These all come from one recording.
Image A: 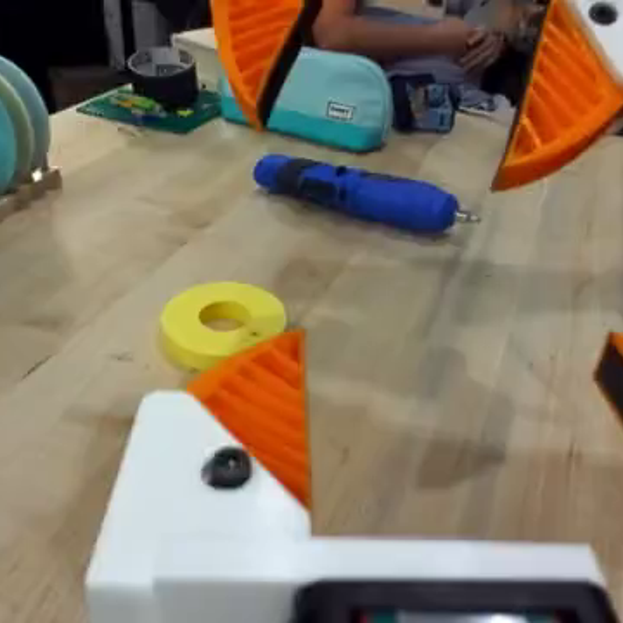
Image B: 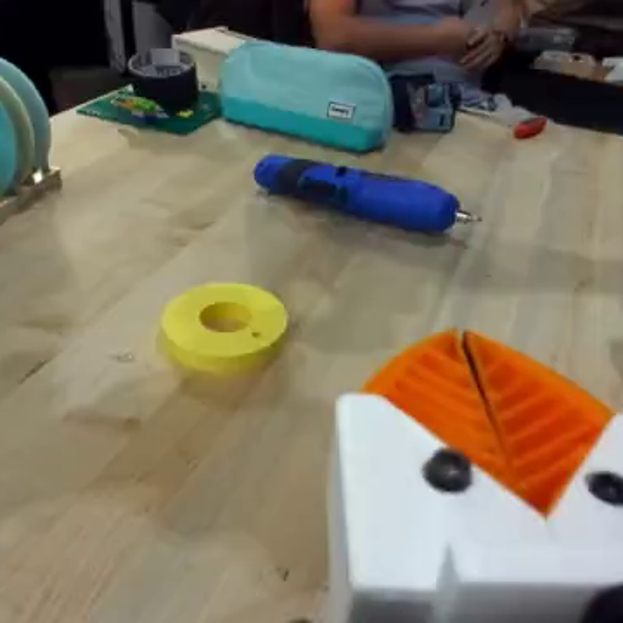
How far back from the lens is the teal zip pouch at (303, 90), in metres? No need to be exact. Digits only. 0.77
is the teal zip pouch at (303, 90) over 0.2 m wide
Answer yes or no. no
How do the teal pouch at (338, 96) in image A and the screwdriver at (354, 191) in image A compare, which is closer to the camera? screwdriver
